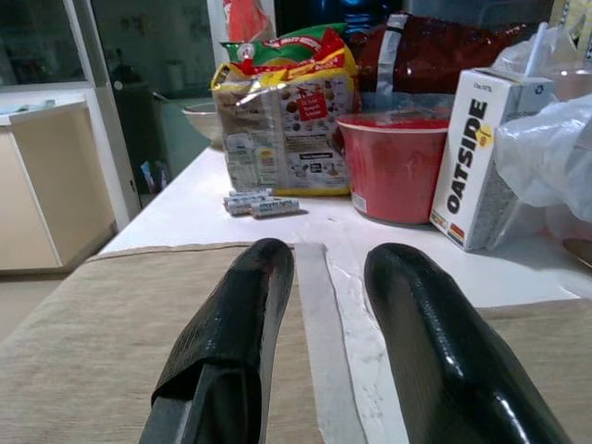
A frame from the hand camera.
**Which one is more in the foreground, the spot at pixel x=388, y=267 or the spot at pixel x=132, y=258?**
spot at pixel x=388, y=267

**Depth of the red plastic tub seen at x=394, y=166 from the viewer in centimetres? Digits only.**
30.6

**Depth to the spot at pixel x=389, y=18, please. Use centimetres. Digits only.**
39.1

